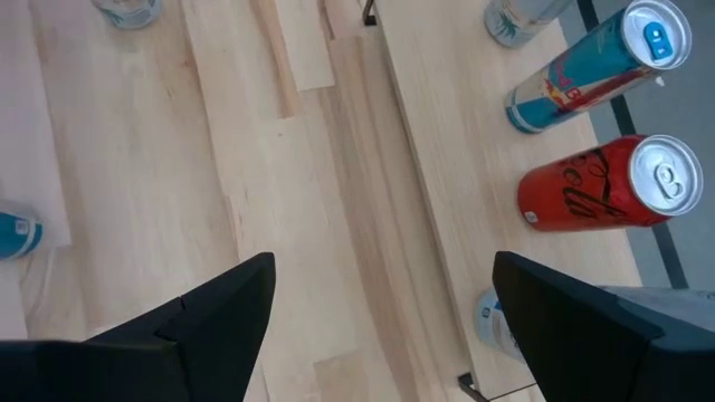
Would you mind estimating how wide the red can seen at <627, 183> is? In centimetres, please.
Approximately 6 cm.
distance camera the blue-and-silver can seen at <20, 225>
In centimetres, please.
Approximately 30 cm.
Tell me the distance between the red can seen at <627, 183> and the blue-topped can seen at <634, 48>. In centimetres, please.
Approximately 9 cm.
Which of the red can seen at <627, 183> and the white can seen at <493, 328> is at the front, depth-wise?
The red can.
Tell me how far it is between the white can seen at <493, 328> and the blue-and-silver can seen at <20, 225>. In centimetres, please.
Approximately 40 cm.
